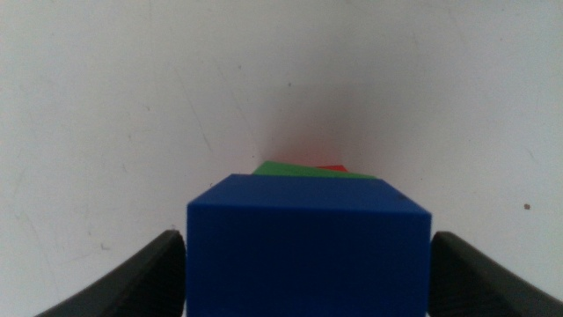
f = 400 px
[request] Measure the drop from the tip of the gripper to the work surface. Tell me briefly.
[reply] The fingertips are 11.7 cm off the work surface.
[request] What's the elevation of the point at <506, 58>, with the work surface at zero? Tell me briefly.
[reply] Relative to the work surface, the height of the point at <506, 58> is 0.0 cm.
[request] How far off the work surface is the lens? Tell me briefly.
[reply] The lens's height over the work surface is 23.4 cm.
